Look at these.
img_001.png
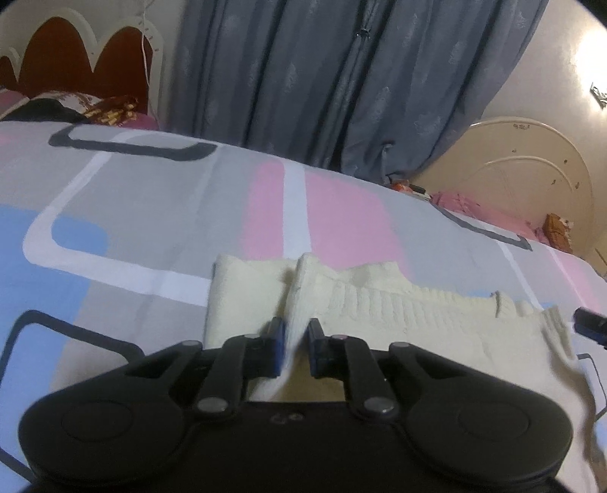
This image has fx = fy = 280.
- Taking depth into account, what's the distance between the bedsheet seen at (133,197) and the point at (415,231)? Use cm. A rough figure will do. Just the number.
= 30
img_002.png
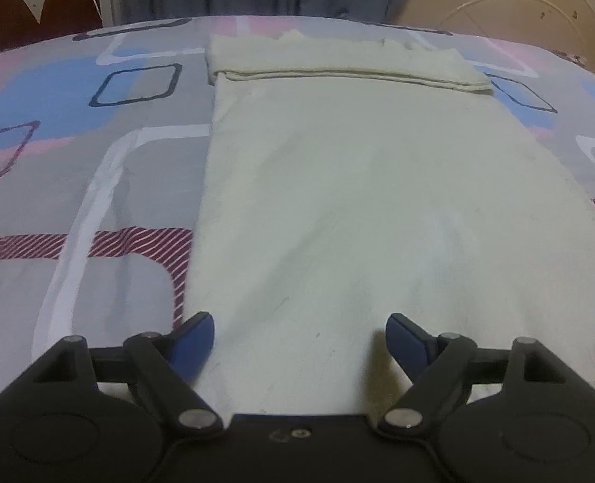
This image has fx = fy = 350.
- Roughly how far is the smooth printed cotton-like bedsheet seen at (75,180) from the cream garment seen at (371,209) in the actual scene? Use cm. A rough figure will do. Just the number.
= 23
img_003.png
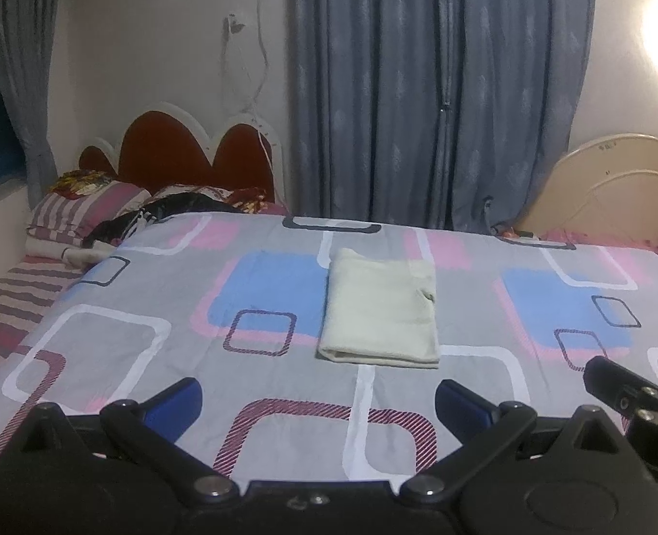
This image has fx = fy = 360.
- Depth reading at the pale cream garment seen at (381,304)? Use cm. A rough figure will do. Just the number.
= 60
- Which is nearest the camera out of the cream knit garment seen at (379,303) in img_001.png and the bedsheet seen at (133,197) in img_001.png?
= cream knit garment
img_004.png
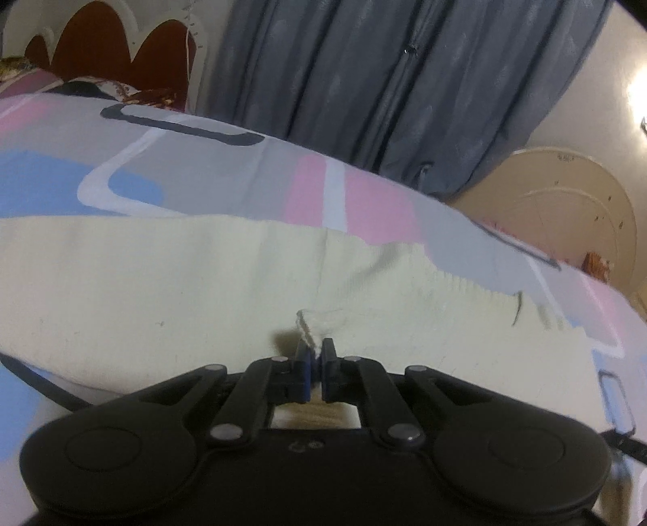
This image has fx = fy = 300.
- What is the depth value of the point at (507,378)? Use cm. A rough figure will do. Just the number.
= 19
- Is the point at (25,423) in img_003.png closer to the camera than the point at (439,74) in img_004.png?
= yep
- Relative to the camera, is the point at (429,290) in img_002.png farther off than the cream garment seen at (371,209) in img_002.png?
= nope
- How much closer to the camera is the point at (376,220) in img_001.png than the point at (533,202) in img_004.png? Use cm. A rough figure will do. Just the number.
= 88
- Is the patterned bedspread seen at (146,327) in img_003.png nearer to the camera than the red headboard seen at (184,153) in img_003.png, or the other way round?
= patterned bedspread
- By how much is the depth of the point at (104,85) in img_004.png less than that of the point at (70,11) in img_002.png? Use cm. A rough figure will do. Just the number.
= 29
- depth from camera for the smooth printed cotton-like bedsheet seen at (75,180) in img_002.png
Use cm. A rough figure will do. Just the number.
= 23
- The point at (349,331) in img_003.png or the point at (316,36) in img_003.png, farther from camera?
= point at (316,36) in img_003.png
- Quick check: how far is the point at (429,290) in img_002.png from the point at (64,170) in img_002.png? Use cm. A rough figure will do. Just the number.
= 29
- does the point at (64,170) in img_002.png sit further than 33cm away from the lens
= nope
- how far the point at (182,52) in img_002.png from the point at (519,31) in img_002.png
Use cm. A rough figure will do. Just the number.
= 182
